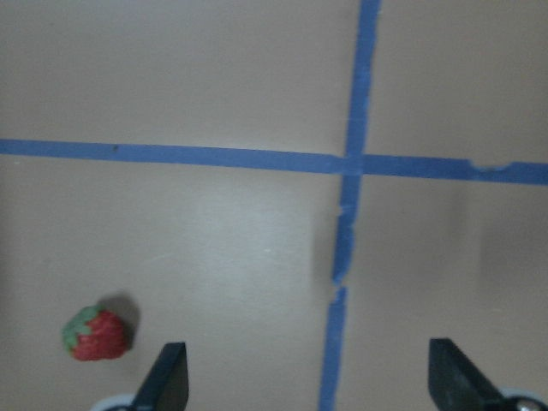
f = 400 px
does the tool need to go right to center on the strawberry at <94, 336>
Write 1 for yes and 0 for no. 0
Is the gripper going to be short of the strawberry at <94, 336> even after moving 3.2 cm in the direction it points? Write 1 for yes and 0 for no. 1
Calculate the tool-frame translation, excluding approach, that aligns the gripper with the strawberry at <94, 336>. left: 11.9 cm; down: 2.5 cm
